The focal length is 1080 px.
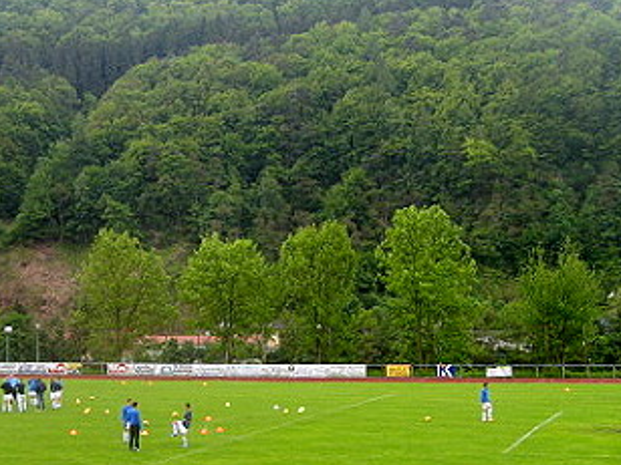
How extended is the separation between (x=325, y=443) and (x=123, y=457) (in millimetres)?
7962

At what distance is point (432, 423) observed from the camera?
46790mm

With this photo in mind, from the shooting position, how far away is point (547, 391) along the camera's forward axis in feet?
226

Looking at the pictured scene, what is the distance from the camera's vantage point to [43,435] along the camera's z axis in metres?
41.1

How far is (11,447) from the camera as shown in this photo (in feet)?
122

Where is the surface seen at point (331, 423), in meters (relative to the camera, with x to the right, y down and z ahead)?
(0.91, 8.34, 46.74)

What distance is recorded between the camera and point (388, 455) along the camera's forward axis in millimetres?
35458

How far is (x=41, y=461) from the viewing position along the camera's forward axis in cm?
3341

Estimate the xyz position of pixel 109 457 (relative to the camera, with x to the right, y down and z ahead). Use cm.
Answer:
(-651, 734, 3440)

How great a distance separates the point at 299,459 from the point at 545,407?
2400cm

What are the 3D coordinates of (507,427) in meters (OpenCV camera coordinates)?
(8.02, 8.03, 44.56)

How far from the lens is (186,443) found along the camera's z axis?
37815 millimetres

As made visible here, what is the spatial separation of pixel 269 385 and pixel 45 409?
2667 centimetres

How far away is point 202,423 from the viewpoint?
4642 cm

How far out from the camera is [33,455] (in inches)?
1376

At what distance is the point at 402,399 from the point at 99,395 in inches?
717
